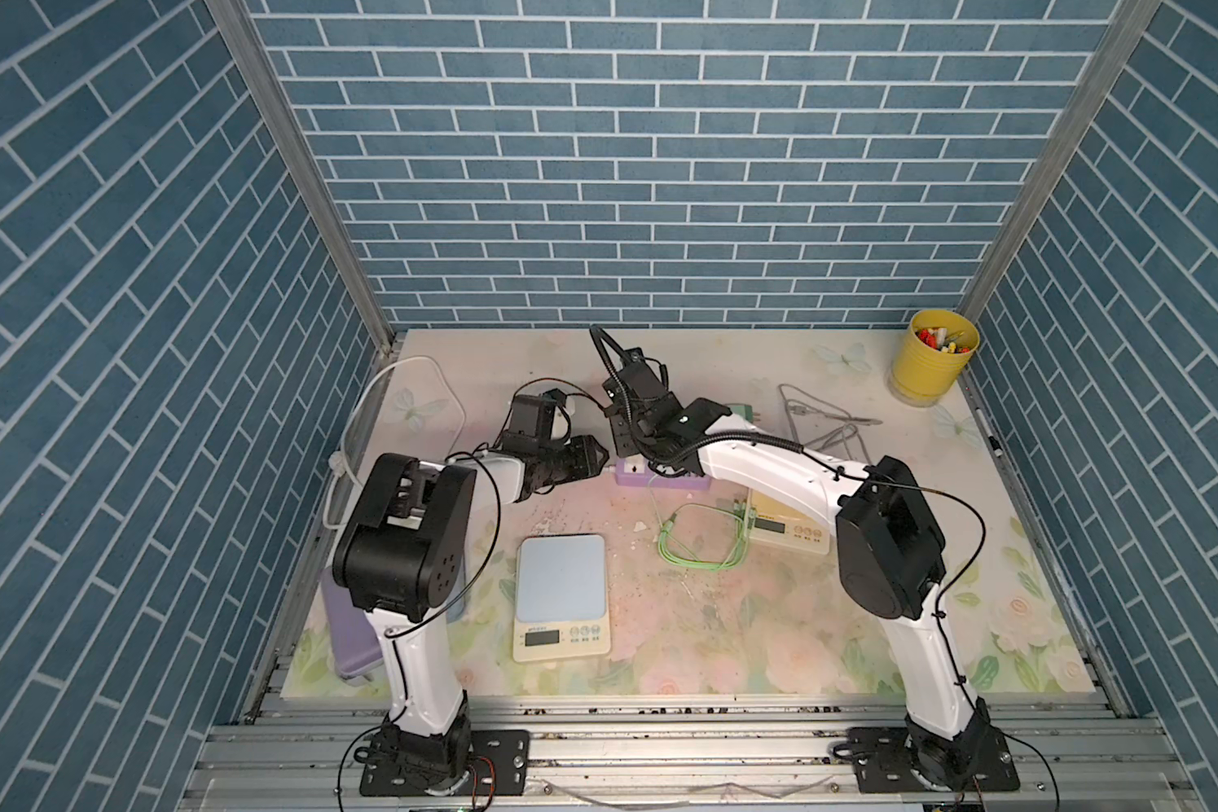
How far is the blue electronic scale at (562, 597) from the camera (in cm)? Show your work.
Actual size ≈ 13.2 cm
Edge pixels: (516, 597), (607, 597)
Apparent size = 607 - 516 = 91 px
Focal length ≈ 600 px
Depth = focal length * actual size / apparent size = 600 * 13.2 / 91 = 87.0 cm
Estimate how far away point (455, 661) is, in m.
0.833
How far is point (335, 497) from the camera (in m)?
1.020
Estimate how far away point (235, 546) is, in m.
0.824
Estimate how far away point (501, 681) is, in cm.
82.1
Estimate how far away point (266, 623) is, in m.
0.901
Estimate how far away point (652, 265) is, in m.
1.142
